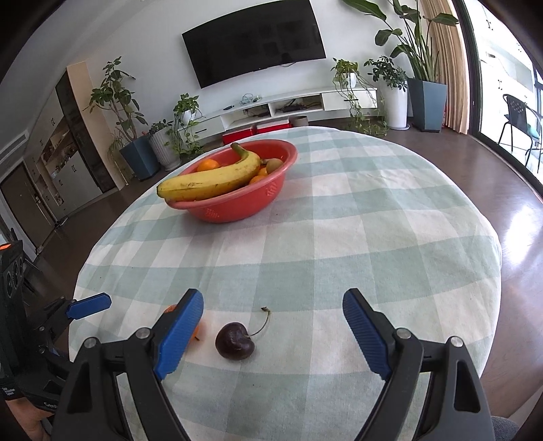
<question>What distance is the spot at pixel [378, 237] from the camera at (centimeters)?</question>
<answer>The z-distance from the camera to the spot at pixel [378, 237] is 19.0 cm.</answer>
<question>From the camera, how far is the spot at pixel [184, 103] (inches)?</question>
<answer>The distance between the lens and the spot at pixel [184, 103] is 67.3 in.</answer>
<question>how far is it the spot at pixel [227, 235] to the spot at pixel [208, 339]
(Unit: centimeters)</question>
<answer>The straight-line distance between the spot at pixel [227, 235] and the spot at pixel [208, 339] is 12.8 cm.</answer>
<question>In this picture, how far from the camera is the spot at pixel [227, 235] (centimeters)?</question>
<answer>The distance between the lens and the spot at pixel [227, 235] is 25.0 cm.</answer>
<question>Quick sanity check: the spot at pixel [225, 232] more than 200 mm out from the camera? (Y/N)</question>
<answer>Y</answer>
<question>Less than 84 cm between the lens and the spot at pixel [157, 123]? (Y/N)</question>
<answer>N</answer>
